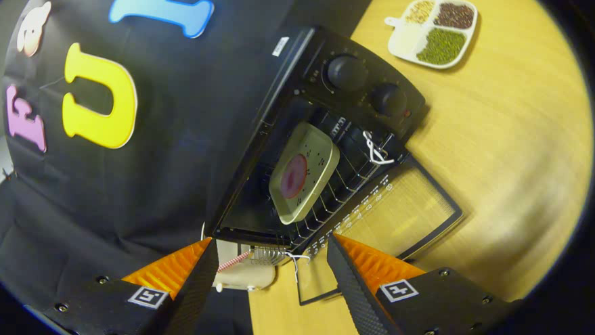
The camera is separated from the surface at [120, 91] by 35.9 cm.
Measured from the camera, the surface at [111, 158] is 48.9 cm away.
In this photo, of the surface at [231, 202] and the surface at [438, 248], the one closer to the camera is the surface at [438, 248].
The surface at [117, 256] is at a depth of 70.7 cm.
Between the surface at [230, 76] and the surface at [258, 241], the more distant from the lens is the surface at [230, 76].
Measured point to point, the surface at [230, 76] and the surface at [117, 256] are 108.5 cm apart.
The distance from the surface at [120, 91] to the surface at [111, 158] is 27.0 cm.
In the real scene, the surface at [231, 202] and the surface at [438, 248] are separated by 25.3 cm, point to point.
